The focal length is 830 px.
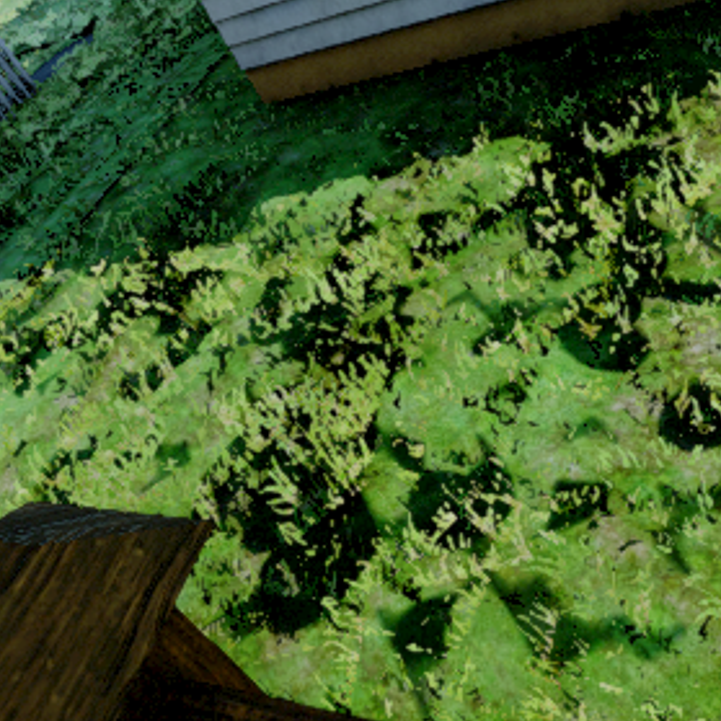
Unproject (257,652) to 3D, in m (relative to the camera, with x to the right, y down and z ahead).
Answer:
(-0.41, 1.10, 3.61)

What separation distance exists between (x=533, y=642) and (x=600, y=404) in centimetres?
102

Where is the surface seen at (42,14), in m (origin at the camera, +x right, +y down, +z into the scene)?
(-6.62, -7.16, 15.96)

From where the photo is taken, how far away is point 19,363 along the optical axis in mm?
6092

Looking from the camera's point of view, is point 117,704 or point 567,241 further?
point 567,241

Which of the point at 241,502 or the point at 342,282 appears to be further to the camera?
the point at 342,282

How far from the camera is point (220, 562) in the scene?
155 inches

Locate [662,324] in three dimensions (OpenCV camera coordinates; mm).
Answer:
(1335, -187, 3719)

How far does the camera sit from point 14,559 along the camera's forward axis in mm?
943

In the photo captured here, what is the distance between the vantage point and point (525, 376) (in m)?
3.88

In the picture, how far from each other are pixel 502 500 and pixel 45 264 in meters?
5.11

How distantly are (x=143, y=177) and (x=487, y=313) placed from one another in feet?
14.6

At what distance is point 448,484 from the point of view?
3.70 meters

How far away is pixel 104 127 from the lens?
9.01 metres

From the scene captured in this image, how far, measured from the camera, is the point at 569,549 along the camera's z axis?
3.27 meters

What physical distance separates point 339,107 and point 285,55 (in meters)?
0.68

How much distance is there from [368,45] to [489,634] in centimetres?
473

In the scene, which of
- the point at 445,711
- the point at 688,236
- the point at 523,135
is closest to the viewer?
the point at 445,711

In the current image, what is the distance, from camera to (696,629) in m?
2.90

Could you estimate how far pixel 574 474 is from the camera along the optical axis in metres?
3.45

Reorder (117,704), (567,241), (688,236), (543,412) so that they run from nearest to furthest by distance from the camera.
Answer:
(117,704) < (543,412) < (688,236) < (567,241)

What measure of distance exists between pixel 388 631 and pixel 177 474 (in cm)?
163
